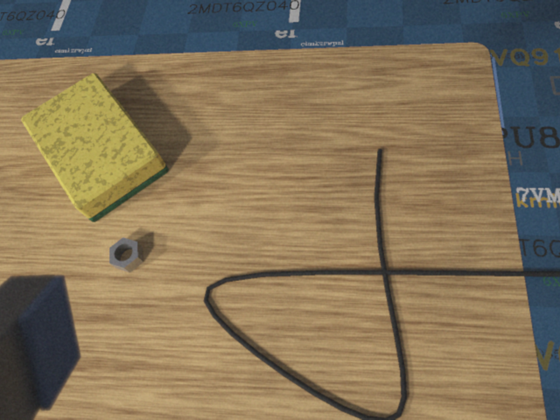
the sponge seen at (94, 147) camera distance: 33.7 cm.
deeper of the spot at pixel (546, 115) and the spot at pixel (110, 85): The spot at pixel (110, 85).
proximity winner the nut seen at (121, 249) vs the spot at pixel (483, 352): The spot at pixel (483, 352).
